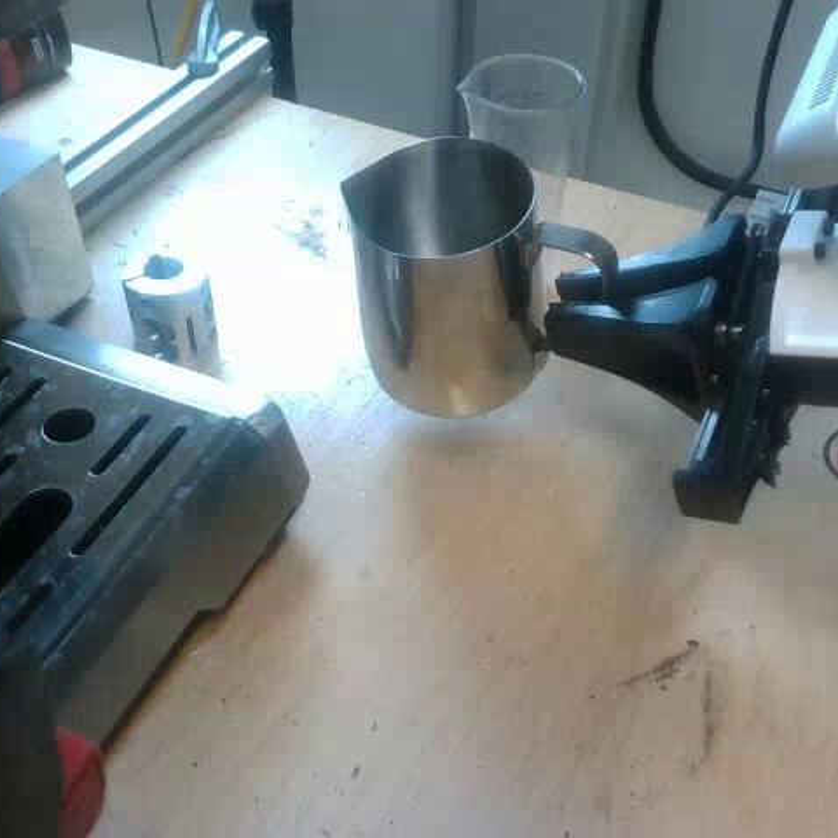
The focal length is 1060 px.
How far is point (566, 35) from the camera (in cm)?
135.7
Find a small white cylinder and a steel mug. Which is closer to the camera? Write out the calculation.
Small white cylinder: at (173, 311), depth ≈ 49.1 cm
Steel mug: at (449, 280), depth ≈ 38.7 cm
Comparison: 38.7 < 49.1
Closer to the camera: steel mug
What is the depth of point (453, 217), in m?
0.43
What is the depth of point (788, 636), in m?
0.41
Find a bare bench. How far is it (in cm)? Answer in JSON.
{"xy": [526, 611], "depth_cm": 41.2}
